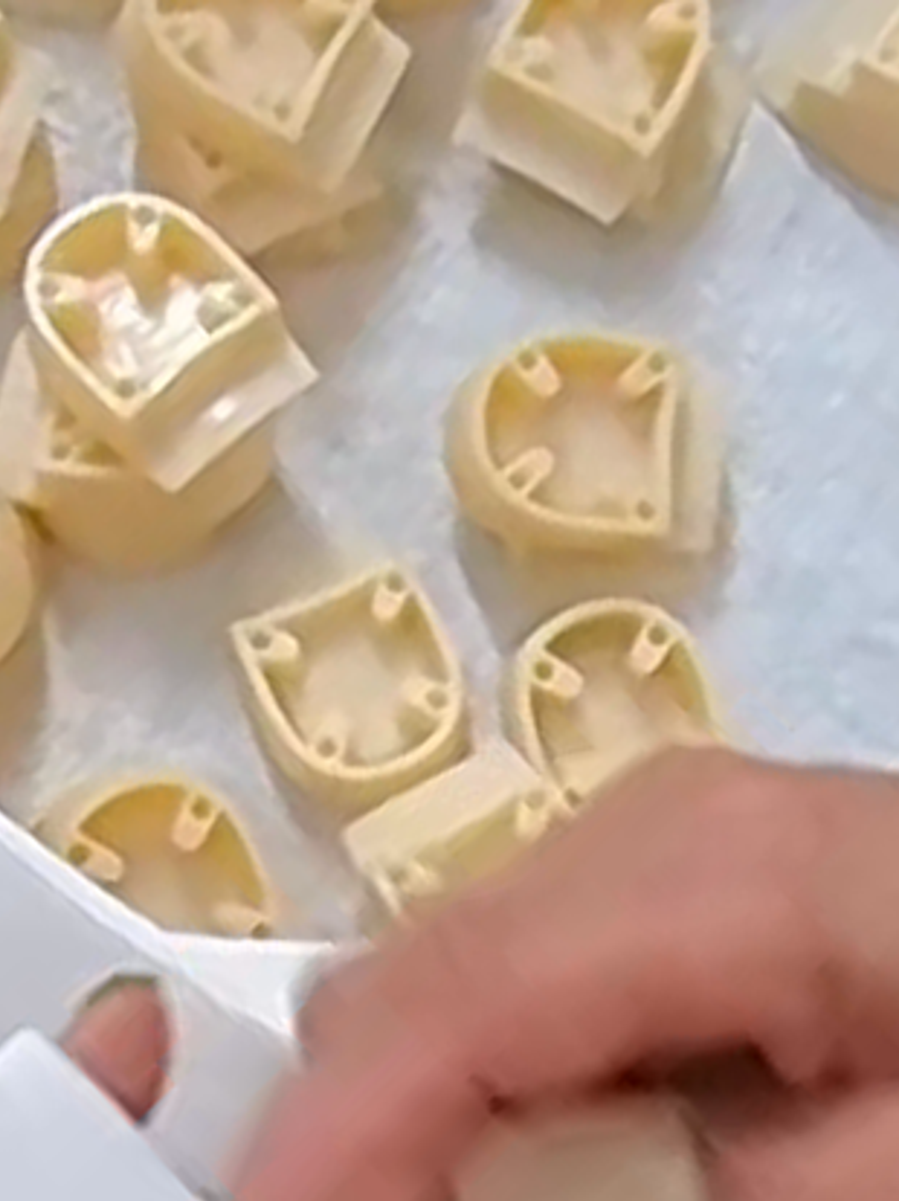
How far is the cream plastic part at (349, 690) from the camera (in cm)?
52.2
